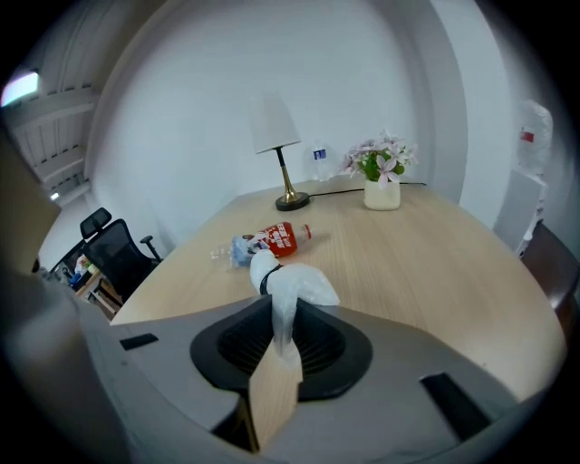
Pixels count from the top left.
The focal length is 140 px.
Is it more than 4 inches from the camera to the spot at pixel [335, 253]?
Yes.
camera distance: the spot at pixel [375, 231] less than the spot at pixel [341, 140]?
Yes.
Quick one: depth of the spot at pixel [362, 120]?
20.9 inches.
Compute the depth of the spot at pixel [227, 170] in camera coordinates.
32.3 inches.
